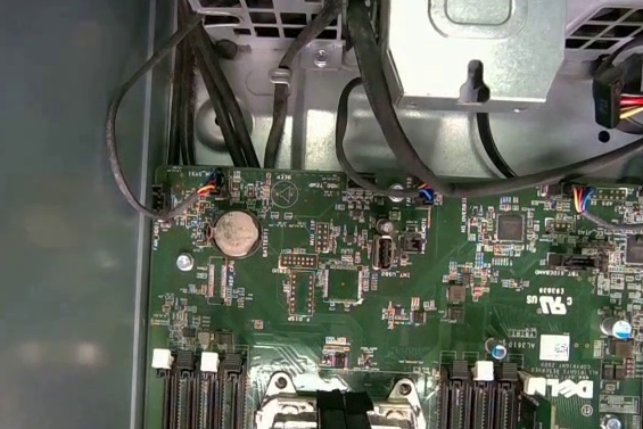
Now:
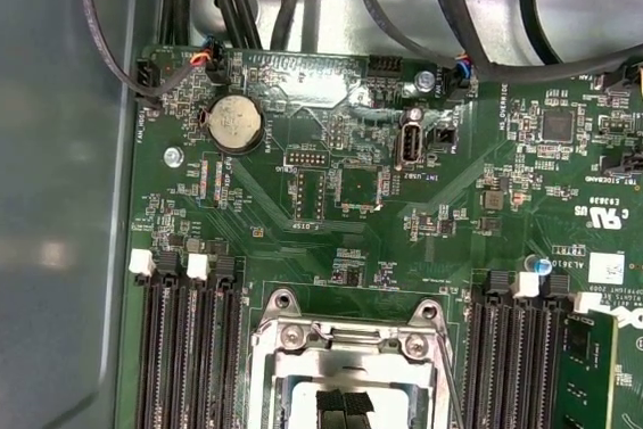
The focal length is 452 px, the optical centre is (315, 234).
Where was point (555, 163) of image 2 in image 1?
[509, 259]
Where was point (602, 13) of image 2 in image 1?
[549, 123]
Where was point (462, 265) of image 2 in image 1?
[432, 348]
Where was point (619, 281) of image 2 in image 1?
[566, 358]
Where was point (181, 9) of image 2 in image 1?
[186, 128]
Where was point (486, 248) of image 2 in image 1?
[452, 334]
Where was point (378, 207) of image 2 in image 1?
[360, 301]
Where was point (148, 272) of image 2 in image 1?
[167, 366]
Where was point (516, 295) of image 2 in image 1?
[475, 379]
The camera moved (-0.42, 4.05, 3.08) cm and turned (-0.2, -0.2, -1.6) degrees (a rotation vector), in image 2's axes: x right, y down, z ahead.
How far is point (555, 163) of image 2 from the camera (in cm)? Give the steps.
Same point in image 1: (509, 259)
Lens distortion: small
Corrected for the turn = (509, 259) rotated by (0.2, 0.2, 1.6) degrees = (510, 263)
Disparity in y = 263 - 163 = 100 px
Pixels from centre = 263 - 234 = 29 px
Depth = (focal length * move down - pixels from centre * move ahead) / disparity = (452 * 4.05 - 29 * 3.08) / 100 = (1830.6 - 89.32) / 100 = 1741.28 / 100 = 17.4 cm
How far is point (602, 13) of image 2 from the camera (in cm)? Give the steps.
Same point in image 1: (549, 123)
Lens distortion: small
Corrected for the turn = (549, 123) rotated by (0.2, 0.2, 1.6) degrees = (554, 128)
Disparity in y = 128 - 13 = 115 px
Pixels from centre = 128 - 234 = -106 px
Depth = (focal length * move down - pixels from centre * move ahead) / disparity = (452 * 4.05 - (-106) * 3.08) / 115 = (1830.6 - (-326.48)) / 115 = 2157.08 / 115 = 18.8 cm
